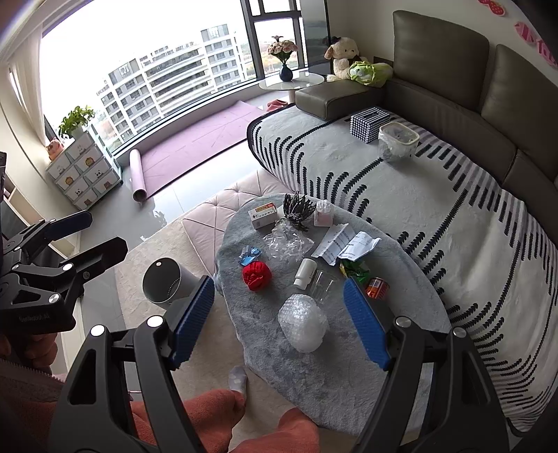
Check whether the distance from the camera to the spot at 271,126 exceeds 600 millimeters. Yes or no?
yes
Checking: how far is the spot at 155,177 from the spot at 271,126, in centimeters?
130.1 centimeters
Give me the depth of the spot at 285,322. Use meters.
0.470 meters
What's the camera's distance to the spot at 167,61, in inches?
69.6 inches
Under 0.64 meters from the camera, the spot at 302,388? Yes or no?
yes
